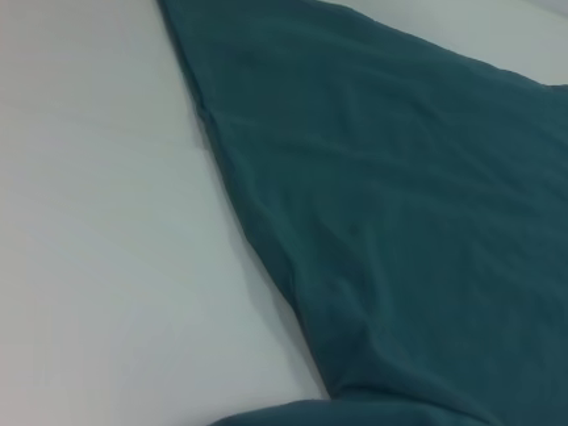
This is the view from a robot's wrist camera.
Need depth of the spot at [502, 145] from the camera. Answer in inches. Around 22.4 in
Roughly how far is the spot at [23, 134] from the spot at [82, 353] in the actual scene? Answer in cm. Around 11.8 cm
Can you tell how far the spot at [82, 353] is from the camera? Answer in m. Around 0.242 m
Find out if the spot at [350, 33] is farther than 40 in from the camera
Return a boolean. False
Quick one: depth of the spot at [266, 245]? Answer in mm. Around 335 mm
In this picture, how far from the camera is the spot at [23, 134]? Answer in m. Around 0.323 m
